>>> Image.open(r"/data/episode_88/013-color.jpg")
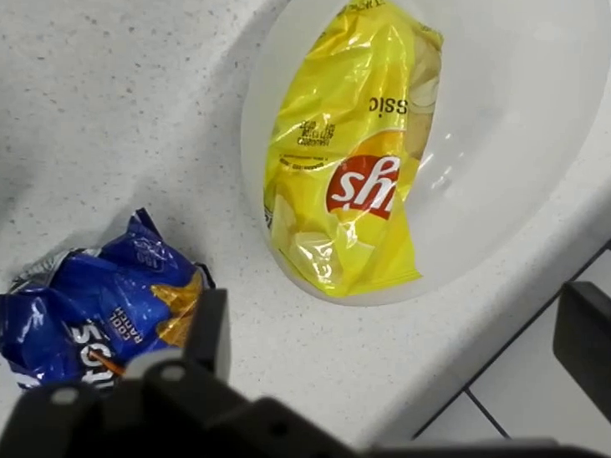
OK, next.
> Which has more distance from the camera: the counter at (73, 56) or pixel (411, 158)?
Probably pixel (411, 158).
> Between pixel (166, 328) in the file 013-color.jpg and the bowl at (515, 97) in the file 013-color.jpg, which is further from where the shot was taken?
My answer is the bowl at (515, 97) in the file 013-color.jpg.
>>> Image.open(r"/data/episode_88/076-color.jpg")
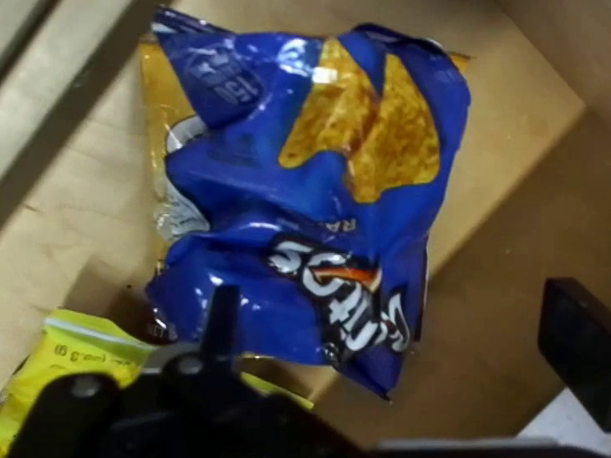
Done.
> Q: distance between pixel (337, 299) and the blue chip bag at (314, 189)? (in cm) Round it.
approx 4cm
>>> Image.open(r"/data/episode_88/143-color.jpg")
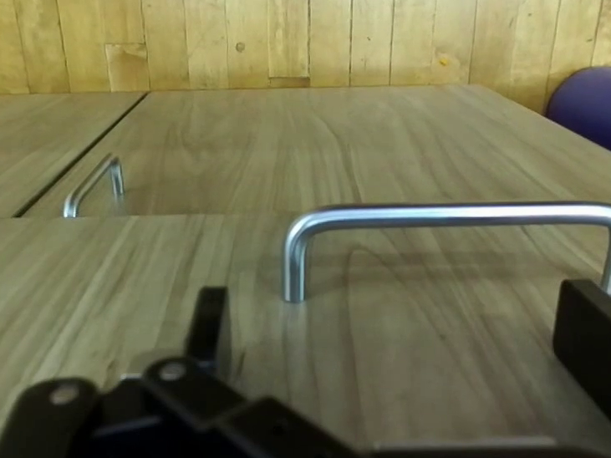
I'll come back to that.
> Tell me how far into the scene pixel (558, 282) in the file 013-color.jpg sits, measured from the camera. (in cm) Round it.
I'd estimate 61cm.
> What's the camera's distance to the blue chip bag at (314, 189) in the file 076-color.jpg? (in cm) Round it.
That's 18cm.
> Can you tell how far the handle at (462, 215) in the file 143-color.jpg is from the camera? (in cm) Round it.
19cm or so.
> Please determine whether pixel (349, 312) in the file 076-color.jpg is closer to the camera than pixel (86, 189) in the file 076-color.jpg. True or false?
true
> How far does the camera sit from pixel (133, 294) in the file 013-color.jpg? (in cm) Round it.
About 31cm from the camera.
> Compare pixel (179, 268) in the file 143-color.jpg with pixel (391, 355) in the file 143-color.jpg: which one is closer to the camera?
That would be pixel (391, 355) in the file 143-color.jpg.
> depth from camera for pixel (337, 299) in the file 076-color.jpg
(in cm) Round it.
It's roughly 19cm from the lens.
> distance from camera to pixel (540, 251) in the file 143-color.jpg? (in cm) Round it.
About 23cm from the camera.
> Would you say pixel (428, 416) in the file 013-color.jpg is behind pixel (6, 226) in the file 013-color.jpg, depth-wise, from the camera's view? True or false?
true
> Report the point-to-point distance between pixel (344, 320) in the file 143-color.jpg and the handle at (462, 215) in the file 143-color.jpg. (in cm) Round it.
roughly 5cm
